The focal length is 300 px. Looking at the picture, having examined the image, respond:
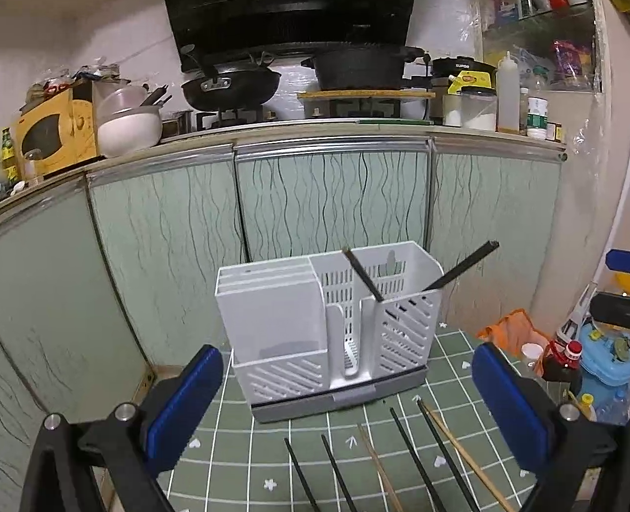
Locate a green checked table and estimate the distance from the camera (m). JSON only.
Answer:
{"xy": [257, 480], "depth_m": 0.266}

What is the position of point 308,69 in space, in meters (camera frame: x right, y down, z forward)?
(-0.043, -0.747, 1.051)

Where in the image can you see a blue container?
(607, 367)

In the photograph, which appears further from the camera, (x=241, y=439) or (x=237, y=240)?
(x=237, y=240)

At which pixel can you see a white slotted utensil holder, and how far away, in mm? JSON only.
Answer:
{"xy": [331, 327], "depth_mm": 306}

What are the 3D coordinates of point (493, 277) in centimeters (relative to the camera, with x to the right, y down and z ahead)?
(51.7, 5.9, 77.1)

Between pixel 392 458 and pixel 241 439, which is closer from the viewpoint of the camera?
pixel 392 458

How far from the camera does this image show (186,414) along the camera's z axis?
3.14 inches

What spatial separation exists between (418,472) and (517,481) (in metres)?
0.123

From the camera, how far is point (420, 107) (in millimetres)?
1065

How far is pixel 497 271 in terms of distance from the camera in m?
0.764

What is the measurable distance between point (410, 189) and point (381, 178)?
7.4 cm

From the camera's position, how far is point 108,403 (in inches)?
25.37

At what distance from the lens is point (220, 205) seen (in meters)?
0.688

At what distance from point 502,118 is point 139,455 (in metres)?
0.938

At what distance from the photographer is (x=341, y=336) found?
312mm

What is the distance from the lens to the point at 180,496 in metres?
0.236

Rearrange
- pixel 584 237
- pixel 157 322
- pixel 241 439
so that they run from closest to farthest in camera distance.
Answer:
pixel 241 439, pixel 584 237, pixel 157 322

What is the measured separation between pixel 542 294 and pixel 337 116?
89.1 cm

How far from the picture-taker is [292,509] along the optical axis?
0.762 feet
